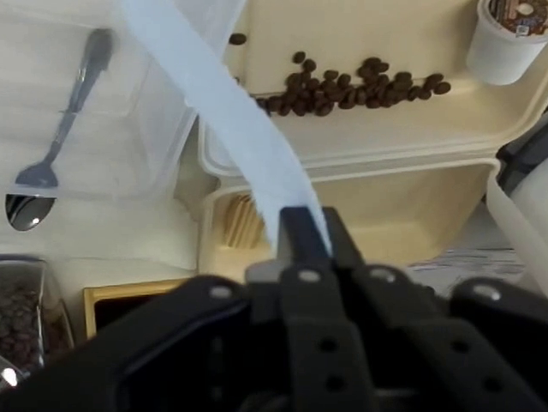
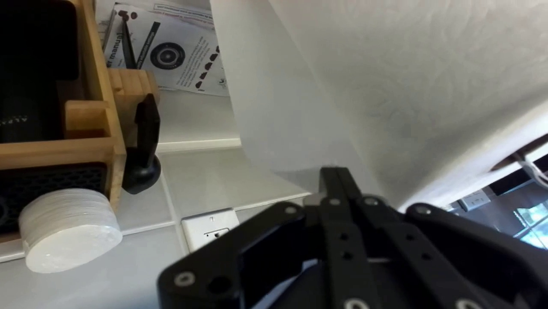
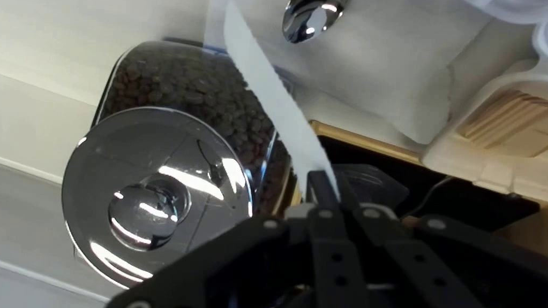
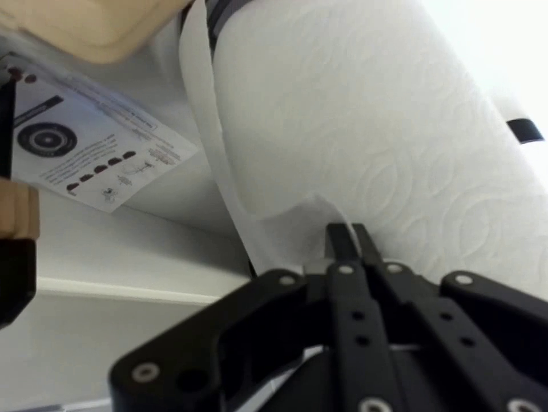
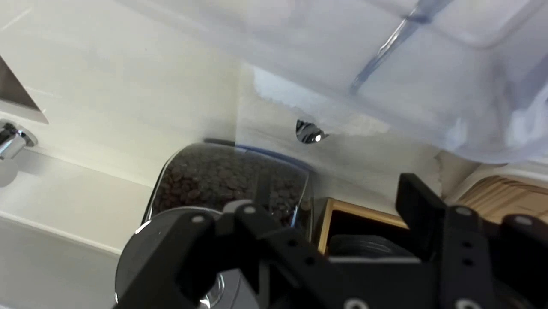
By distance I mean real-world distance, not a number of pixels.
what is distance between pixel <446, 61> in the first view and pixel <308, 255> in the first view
342 mm
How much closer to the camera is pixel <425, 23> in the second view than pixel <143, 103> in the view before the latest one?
216 mm
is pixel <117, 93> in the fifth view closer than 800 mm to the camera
yes
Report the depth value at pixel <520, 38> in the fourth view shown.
422 mm
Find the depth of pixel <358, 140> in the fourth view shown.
193 mm
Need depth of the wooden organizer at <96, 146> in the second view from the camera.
227 mm
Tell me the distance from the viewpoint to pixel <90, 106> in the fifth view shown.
373 mm
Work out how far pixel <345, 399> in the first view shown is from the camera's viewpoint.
88 mm
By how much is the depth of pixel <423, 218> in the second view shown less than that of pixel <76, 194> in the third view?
134 mm
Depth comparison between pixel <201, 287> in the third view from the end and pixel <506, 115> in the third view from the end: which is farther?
pixel <506, 115> in the third view from the end
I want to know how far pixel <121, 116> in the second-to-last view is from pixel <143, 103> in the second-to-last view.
22 mm
